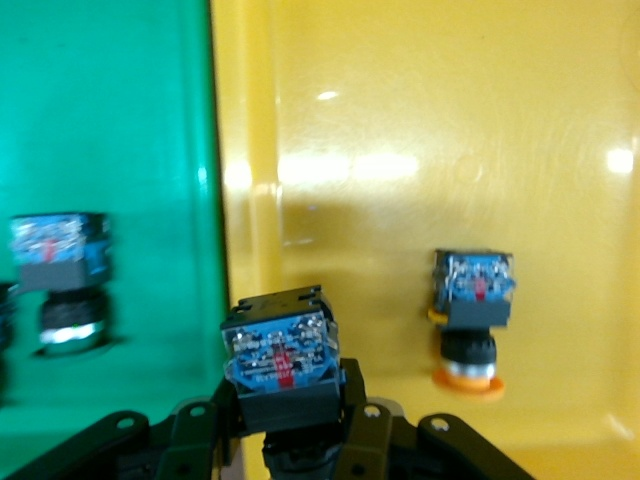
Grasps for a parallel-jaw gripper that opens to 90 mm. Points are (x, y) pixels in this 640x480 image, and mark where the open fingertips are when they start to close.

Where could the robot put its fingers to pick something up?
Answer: [[413, 286], [516, 281]]

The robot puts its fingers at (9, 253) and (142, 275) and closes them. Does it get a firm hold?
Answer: Yes

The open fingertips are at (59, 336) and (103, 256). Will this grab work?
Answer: No

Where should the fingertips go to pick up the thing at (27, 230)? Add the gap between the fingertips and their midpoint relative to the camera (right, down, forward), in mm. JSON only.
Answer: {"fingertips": [[4, 236], [144, 292]], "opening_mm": 82, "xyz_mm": [-139, 13, 216]}

